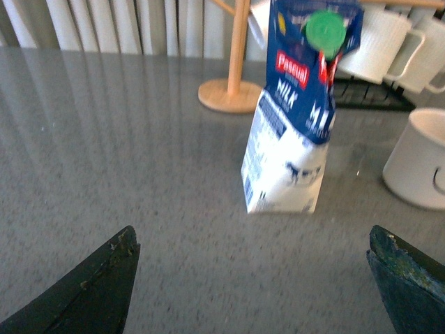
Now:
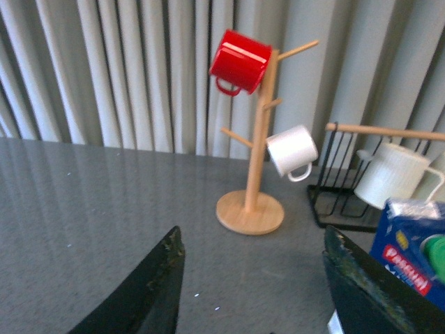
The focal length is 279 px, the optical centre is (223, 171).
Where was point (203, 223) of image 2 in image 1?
[185, 107]
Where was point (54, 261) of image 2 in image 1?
[27, 142]
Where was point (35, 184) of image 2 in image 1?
out of view
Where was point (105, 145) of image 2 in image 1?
[62, 49]
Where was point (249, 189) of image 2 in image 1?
[232, 67]
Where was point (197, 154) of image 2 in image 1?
[169, 54]
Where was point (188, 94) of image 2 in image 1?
out of view
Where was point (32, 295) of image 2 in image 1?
[10, 169]
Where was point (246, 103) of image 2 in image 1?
out of view
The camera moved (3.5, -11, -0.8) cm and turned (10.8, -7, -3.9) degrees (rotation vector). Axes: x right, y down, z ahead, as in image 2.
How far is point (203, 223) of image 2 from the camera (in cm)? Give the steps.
Match in image 1: (185, 107)
Lens distortion: small
Corrected for the turn = (185, 107) rotated by (-10.8, 7, 3.9) degrees = (222, 160)
Disparity in y = 160 − 223 = -63 px
Pixels from centre = 160 − 171 = -11 px
Depth = (focal length × move down − pixels from centre × move ahead) / disparity = (279 × (-11) − (-11) × (-0.8)) / (-63) = (-3069 − 8.8) / (-63) = -3077.8 / (-63) = 48.9 cm
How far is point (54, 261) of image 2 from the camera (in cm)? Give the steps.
Match in image 1: (27, 142)
Lens distortion: small
Corrected for the turn = (27, 142) rotated by (-10.8, 7, 3.9) degrees = (75, 184)
Disparity in y = 184 − 261 = -77 px
Pixels from centre = 184 − 171 = 13 px
Depth = (focal length × move down − pixels from centre × move ahead) / disparity = (279 × (-11) − 13 × (-0.8)) / (-77) = (-3069 − (-10.4)) / (-77) = -3058.6 / (-77) = 39.7 cm
